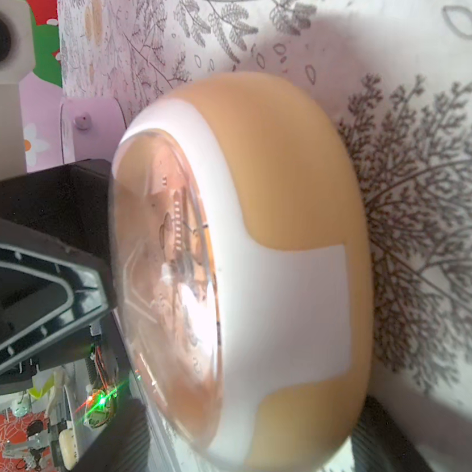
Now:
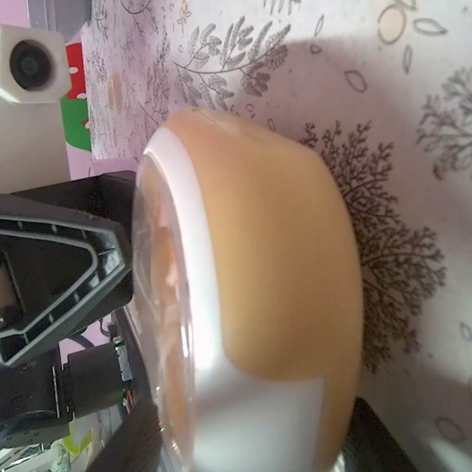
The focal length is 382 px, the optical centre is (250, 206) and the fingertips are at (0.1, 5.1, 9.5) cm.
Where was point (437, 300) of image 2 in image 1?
out of view
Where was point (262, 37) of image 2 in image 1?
out of view
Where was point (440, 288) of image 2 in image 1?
out of view
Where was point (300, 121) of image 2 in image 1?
[357, 72]
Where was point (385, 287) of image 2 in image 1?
[464, 298]
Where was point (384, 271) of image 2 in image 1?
[466, 279]
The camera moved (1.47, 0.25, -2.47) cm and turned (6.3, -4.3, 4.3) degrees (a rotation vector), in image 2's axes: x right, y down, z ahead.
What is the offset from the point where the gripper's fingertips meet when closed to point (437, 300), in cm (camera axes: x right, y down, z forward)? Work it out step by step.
Match in image 1: out of view, so can't triangulate
Depth ≈ 8.0 cm
Right of the camera ≈ 3.9 cm
Down from the camera ≈ 1.8 cm
Offset = (right, down, depth) − fingertips = (3.9, 1.8, 8.0) − (0.1, 5.1, 9.5) = (3.8, -3.3, -1.5) cm
Would the fingertips close on that exact spot? no
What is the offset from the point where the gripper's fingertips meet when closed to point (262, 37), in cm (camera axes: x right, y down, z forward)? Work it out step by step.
Match in image 1: out of view, so can't triangulate
Depth ≈ 12.7 cm
Right of the camera ≈ 0.4 cm
Down from the camera ≈ -5.2 cm
Offset = (right, down, depth) − fingertips = (0.4, -5.2, 12.7) − (0.1, 5.1, 9.5) = (0.3, -10.3, 3.2) cm
Would the fingertips close on that exact spot? no
